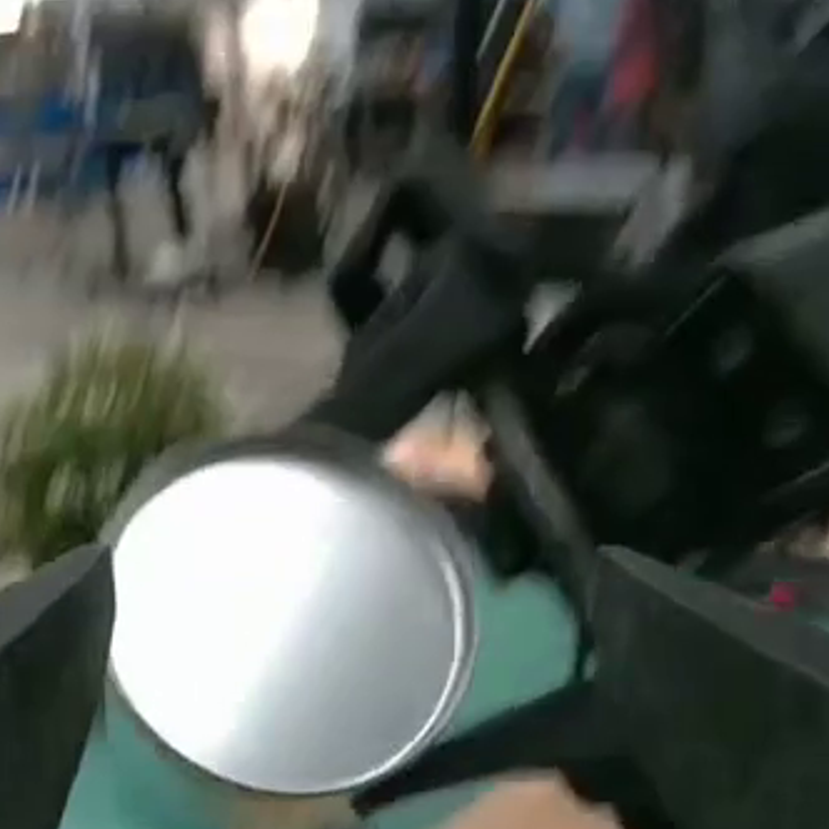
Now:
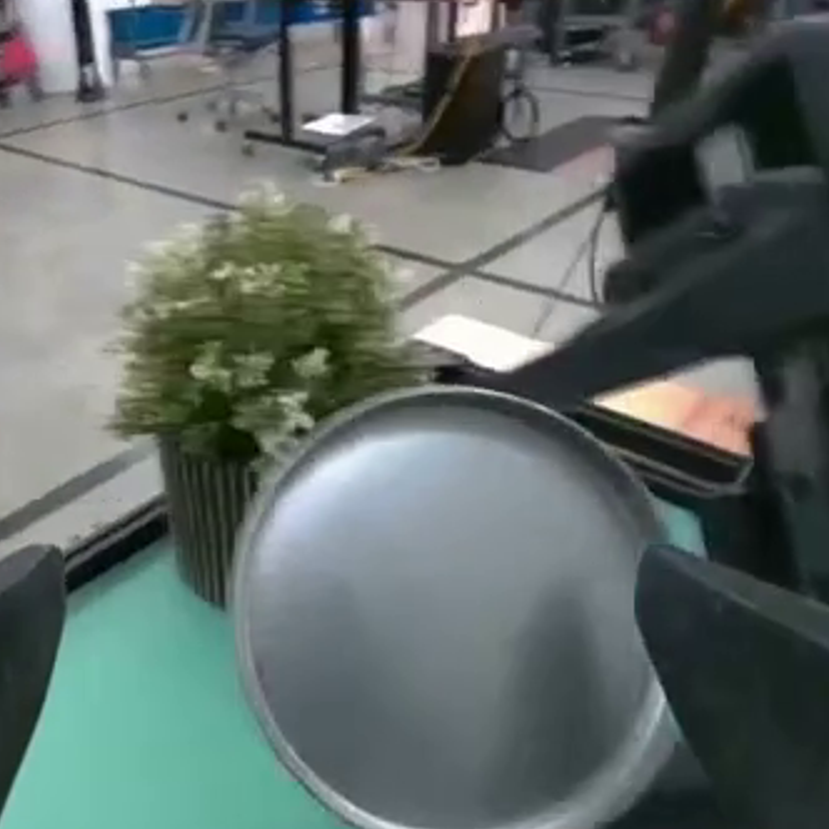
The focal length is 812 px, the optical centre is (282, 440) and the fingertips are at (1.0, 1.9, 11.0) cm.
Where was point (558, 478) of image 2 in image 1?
[350, 496]
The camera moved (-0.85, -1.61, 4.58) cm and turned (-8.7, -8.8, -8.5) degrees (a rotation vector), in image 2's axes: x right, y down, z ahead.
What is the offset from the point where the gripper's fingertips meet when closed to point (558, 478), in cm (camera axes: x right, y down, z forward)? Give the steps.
In image 1: (350, 496)
Lens distortion: small
Without the rotation = (350, 496) rotated by (8.7, 8.8, 8.5) degrees = (478, 392)
Parallax in y = 392 − 478 = -86 px
Pixels from centre = 392 − 440 = -48 px
Depth = (focal length × move down − pixels from centre × move ahead) / parallax = (812 × (-1.61) − (-48) × 4.58) / (-86) = (-1307.32 − (-219.84)) / (-86) = -1087.48 / (-86) = 12.6 cm
Right of the camera = (x − centre x) × depth / focal length = (558 − 282) × 12.6 / 812 = 4.3 cm
Down from the camera = (y − centre y) × depth / focal length = (478 − 440) × 12.6 / 812 = 0.6 cm
Offset = (right, down, depth) − fingertips = (4.3, 0.6, 12.6) − (1.0, 1.9, 11.0) = (3.3, -1.3, 1.6) cm
Would the fingertips close on that exact spot? no
